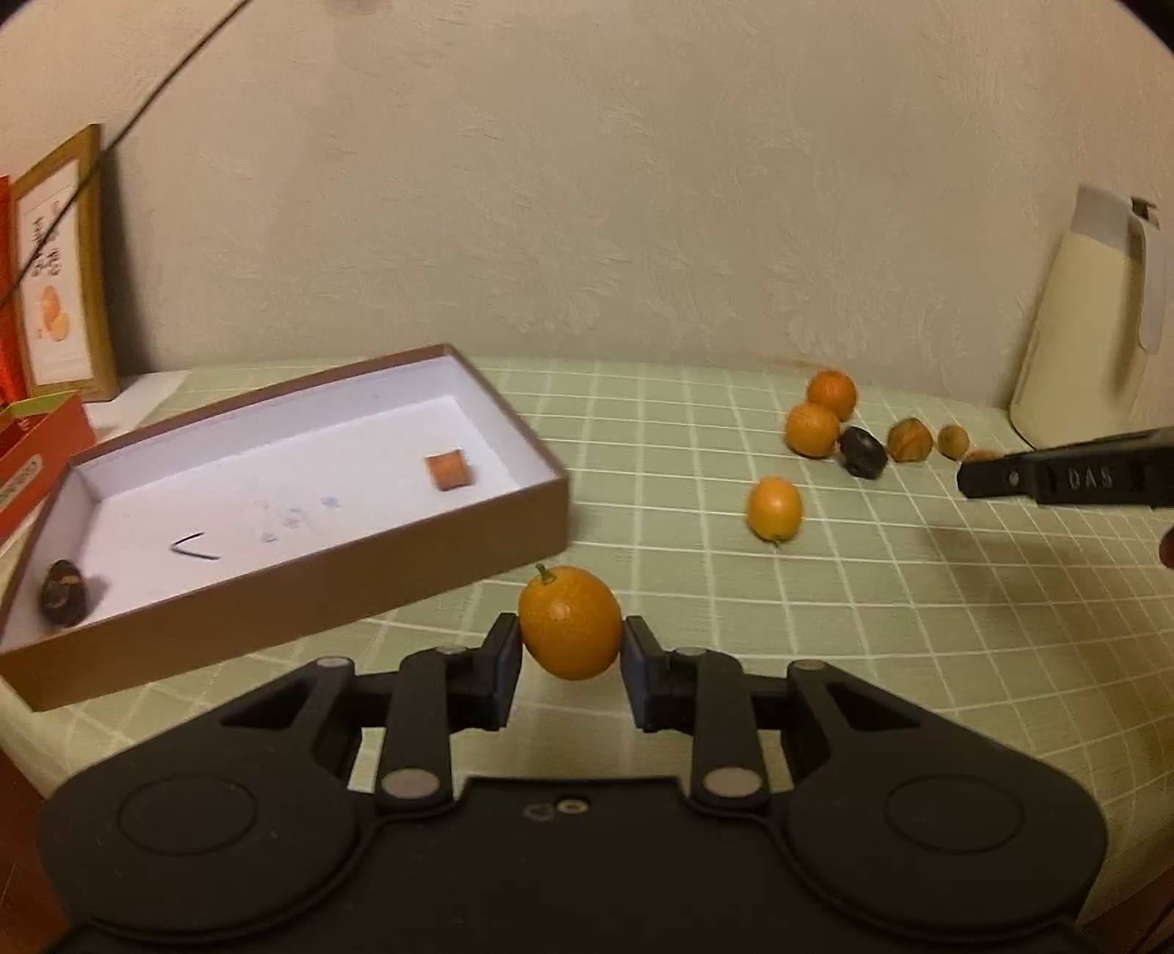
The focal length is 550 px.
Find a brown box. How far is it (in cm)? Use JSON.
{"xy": [294, 588], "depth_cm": 21.3}
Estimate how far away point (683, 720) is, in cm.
10.4
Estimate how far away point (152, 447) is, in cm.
32.1
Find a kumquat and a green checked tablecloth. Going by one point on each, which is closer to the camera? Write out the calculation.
Kumquat: at (569, 622), depth ≈ 14.2 cm
Green checked tablecloth: at (661, 558), depth ≈ 28.1 cm
Comparison: 14.2 < 28.1
Closer: kumquat
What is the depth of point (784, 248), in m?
0.427
